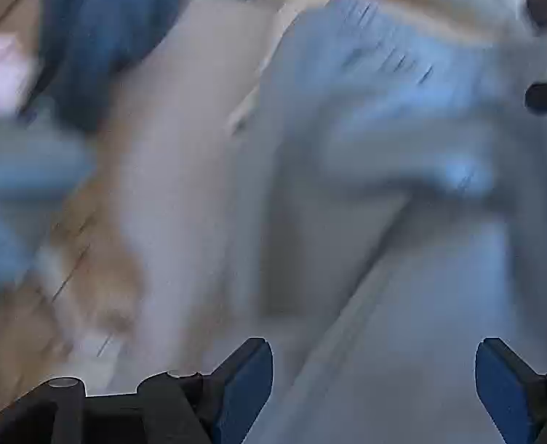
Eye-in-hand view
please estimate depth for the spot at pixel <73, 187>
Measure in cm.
23.4 centimeters.
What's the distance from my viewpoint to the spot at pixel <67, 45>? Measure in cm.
31.8 centimeters.
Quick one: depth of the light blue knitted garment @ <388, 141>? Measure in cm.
33.2 centimeters.
